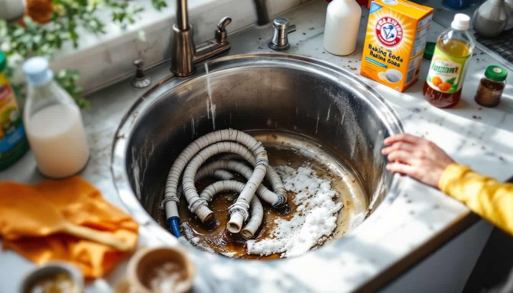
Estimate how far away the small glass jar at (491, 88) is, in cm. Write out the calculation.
Edge pixels: (498, 65), (484, 107)
Actual span ≈ 11.0 cm
Span in the image = √((498 - 484)² + (107 - 65)²) = 44 px
Focal length ≈ 490 px
Distance from the camera = focal length × actual span / span in the image = 490 × 11.0 / 44 = 122.5 cm
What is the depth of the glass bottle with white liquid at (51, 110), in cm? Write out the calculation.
Edge pixels: (36, 56), (67, 177)
Actual span ≈ 24.3 cm
Span in the image = √((67 - 36)² + (177 - 56)²) = 125 px
Distance from the camera = focal length × actual span / span in the image = 490 × 24.3 / 125 = 95.3 cm
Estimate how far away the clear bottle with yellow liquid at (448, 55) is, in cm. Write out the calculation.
Edge pixels: (464, 13), (437, 108)
Actual span ≈ 23.4 cm
Span in the image = √((464 - 437)² + (108 - 13)²) = 99 px
Distance from the camera = focal length × actual span / span in the image = 490 × 23.4 / 99 = 115.8 cm
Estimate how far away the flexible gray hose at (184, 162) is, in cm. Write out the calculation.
Edge pixels: (253, 137), (235, 231)
Actual span ≈ 25.6 cm
Span in the image = √((253 - 235)² + (231 - 137)²) = 96 px
Distance from the camera = focal length × actual span / span in the image = 490 × 25.6 / 96 = 130.7 cm
